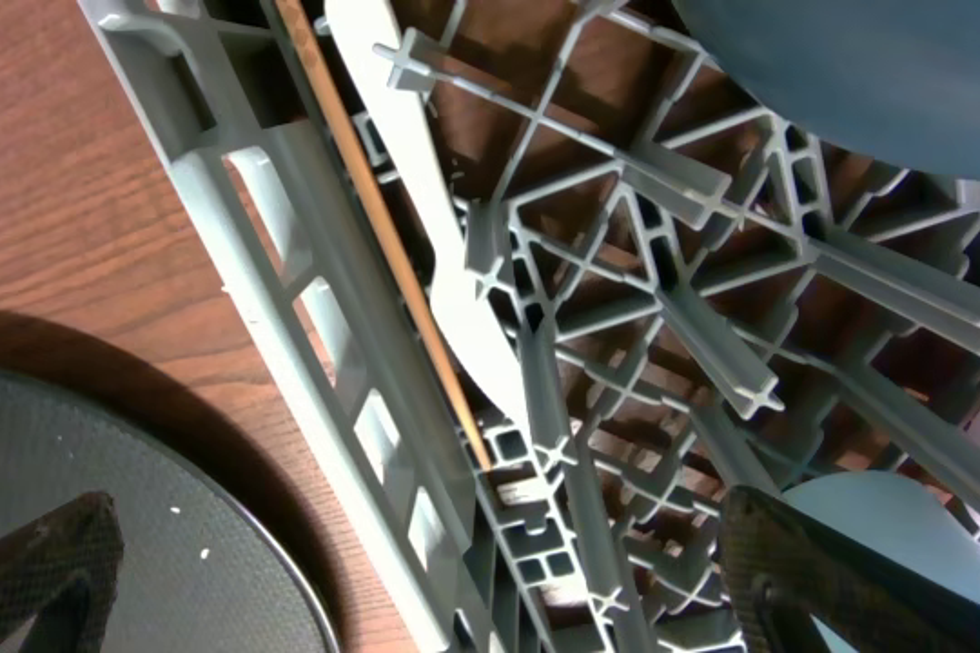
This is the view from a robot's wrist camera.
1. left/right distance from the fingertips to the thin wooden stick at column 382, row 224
1.4cm to the left
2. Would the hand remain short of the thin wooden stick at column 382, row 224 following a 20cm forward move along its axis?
no
